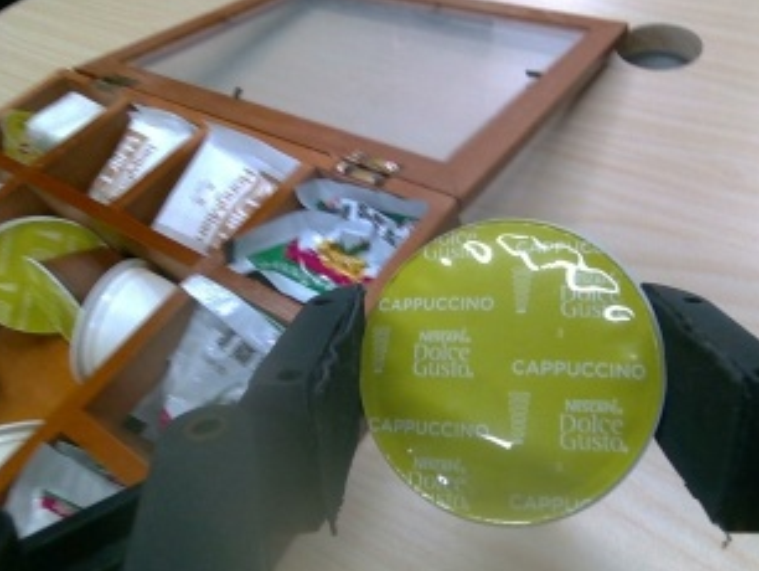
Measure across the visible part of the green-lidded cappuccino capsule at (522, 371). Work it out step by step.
Real size ~ 4.8 cm
Opposite edges: (363, 371), (663, 371)
Size in pixels = 663 - 363 = 300 px
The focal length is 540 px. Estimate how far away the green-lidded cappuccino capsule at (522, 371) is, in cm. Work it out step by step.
Distance = focal length * real size / size in pixels = 540 * 4.8 / 300 = 8.6 cm
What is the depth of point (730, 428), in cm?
7.2
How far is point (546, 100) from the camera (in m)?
0.252
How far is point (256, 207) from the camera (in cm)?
22.8
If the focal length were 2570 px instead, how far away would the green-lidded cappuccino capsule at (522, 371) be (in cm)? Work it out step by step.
Distance = focal length * real size / size in pixels = 2570 * 4.8 / 300 = 41.1 cm
